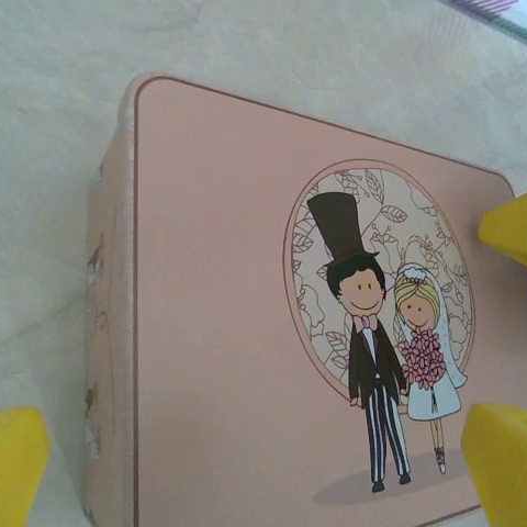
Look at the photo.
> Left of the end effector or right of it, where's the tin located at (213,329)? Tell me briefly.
Aligning the TCP with the tin located at (213,329) requires a shift to the left.
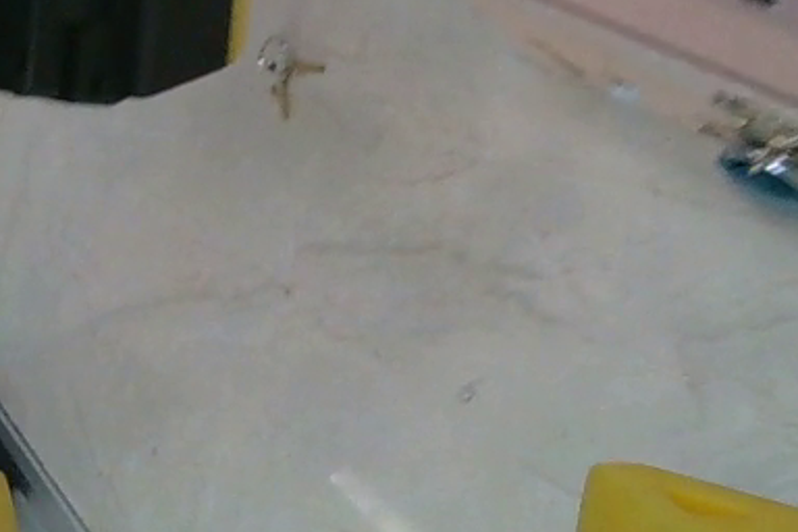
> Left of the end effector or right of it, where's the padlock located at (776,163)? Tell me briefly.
Aligning the TCP with the padlock located at (776,163) requires a shift to the right.
